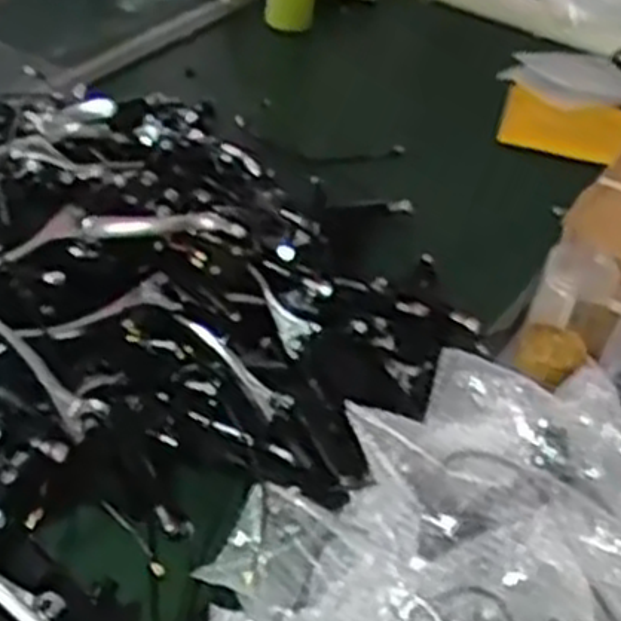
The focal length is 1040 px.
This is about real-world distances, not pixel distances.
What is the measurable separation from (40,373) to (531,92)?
0.876 meters

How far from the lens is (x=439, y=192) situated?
122.9cm

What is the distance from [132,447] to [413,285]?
0.348 meters

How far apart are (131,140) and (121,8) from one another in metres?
0.567

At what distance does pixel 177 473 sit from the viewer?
2.715ft

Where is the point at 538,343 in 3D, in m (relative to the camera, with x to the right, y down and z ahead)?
(0.200, 0.029, 0.918)

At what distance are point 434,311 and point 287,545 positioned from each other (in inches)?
12.75

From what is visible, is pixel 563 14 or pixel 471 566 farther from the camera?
pixel 563 14

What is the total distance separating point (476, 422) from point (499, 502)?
0.066 m

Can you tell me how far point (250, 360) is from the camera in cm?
92.1

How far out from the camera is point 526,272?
1.162 m

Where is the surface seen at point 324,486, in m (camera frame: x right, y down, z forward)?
(0.011, 0.134, 0.801)

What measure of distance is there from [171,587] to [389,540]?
0.180 m

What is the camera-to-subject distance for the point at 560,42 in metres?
1.606

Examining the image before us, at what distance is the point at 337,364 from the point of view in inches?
35.08

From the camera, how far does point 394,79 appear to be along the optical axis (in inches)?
64.37

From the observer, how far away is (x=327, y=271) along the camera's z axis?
3.378 feet

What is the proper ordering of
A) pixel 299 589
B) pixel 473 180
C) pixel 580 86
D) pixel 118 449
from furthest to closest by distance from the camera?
pixel 580 86, pixel 473 180, pixel 118 449, pixel 299 589

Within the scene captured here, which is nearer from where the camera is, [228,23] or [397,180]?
[397,180]

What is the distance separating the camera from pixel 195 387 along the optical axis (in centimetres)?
84.5

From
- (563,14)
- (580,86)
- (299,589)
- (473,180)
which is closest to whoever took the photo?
(299,589)

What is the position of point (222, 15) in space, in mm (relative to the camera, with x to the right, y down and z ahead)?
(-131, -436, 1527)
